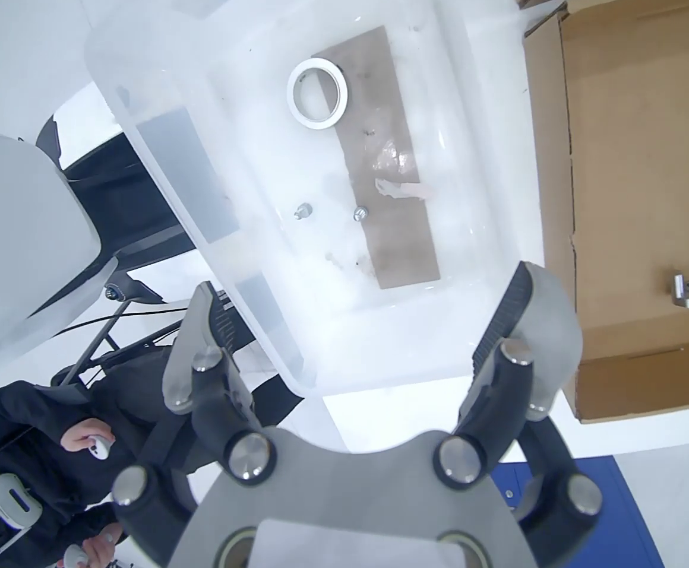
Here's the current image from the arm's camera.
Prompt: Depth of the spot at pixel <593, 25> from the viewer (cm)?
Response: Around 15.8 centimetres.

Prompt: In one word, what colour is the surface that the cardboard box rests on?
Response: White

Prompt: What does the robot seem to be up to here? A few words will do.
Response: Picking small items from a bin

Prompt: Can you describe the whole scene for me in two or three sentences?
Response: An open two-fingered gripper hovers over a translucent plastic bin holding a white ring, a brown strip and a few small metallic pieces. An open cardboard box with a metallic object in it sits to the right. On the left there is a chair, and a person in dark clothes is holding white devices in their hands.

